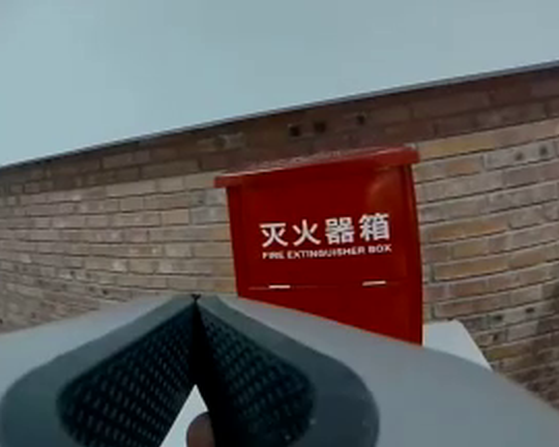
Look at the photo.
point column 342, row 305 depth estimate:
23 in.
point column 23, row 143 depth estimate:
38 in.
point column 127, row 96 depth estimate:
33 in.
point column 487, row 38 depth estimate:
26 in.
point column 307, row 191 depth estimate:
22 in.
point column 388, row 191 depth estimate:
21 in.
